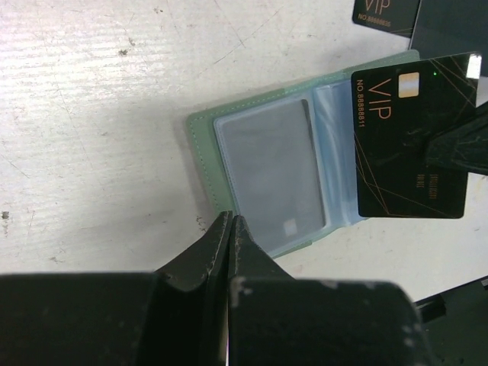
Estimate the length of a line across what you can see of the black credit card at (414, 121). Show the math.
True span ≈ 8.1 cm
Endpoints: (413, 217), (415, 62)
Span in the image = sqrt((415 - 413)^2 + (217 - 62)^2) = 155 px
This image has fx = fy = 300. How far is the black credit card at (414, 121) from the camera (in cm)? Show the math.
Distance from the camera = focal length * true span / span in the image = 300 * 8.1 / 155 = 15.7 cm
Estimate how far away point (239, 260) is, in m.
0.088
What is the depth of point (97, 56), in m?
0.140
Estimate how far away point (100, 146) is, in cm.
15.1
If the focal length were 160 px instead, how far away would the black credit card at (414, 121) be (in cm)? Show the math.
Distance from the camera = focal length * true span / span in the image = 160 * 8.1 / 155 = 8.4 cm
